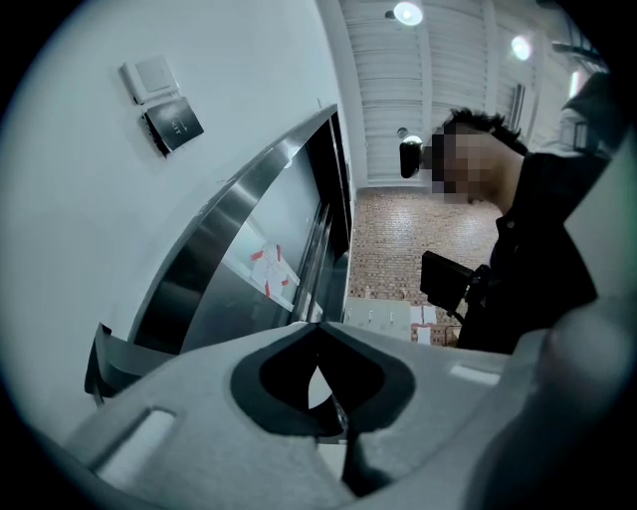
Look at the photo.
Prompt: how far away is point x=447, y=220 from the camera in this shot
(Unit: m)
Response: 3.204 metres.

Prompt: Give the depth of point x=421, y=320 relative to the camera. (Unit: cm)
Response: 205.5 centimetres.

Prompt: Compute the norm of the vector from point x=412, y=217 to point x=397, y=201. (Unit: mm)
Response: 803 millimetres.

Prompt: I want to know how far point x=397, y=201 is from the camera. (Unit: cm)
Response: 402.5 centimetres.

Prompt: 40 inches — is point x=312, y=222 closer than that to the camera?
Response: No.

